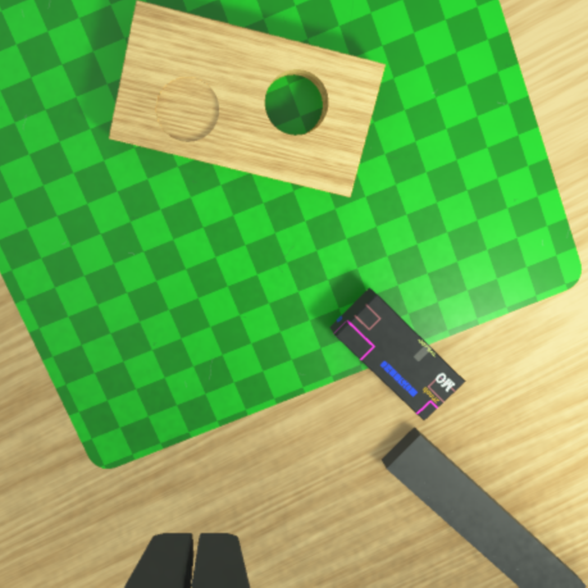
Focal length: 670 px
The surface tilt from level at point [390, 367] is 0 deg.
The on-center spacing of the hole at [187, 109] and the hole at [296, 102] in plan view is 2.4 inches.
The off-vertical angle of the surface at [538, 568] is 90 deg.
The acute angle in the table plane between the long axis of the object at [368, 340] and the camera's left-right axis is 45 deg.
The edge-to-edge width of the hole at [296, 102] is 1.4 inches.
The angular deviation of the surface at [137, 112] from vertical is 90 deg.
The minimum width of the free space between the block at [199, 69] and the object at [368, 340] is 2.3 inches.
